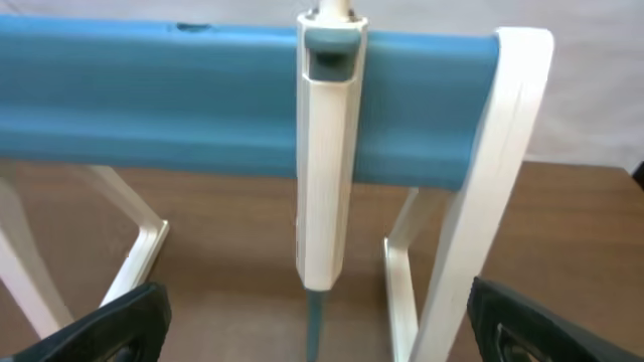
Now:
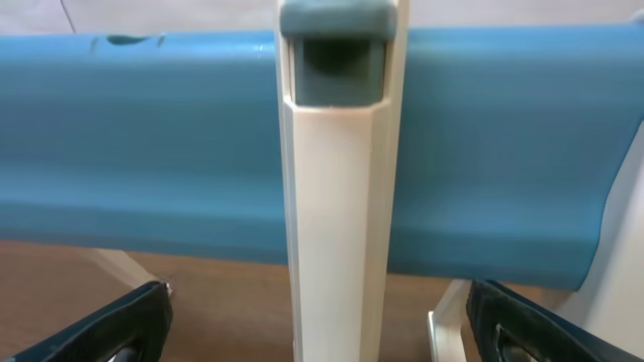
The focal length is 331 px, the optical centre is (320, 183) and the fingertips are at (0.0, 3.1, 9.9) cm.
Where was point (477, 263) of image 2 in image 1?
[404, 175]
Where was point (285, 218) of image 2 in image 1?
[296, 145]
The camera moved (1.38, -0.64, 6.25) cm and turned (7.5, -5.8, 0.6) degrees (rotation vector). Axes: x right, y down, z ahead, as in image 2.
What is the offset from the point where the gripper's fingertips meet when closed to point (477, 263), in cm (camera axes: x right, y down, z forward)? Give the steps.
Match in image 1: (404, 175)
Lens distortion: small
Corrected for the turn = (404, 175) rotated by (-7.5, 5.8, -0.6) degrees = (441, 218)
Shift in y = 218 - 263 = -45 px
Pixels from centre = 218 - 183 = 35 px
Depth = (focal length · move down - pixels from centre · move ahead) / shift = (331 · (-0.64) - 35 · 6.25) / (-45) = (-211.84 - 218.75) / (-45) = -430.59 / (-45) = 9.6 cm
Right of the camera = (x - centre x) · depth / focal length = (477 - 320) · 9.6 / 331 = 4.6 cm
Down from the camera = (y - centre y) · depth / focal length = (263 - 183) · 9.6 / 331 = 2.3 cm
From the fingertips = (right, down, depth) - fingertips = (4.6, 2.3, 9.6) - (0.0, 3.1, 9.9) = (4.6, -0.8, -0.3) cm
Would the fingertips close on that exact spot? maybe
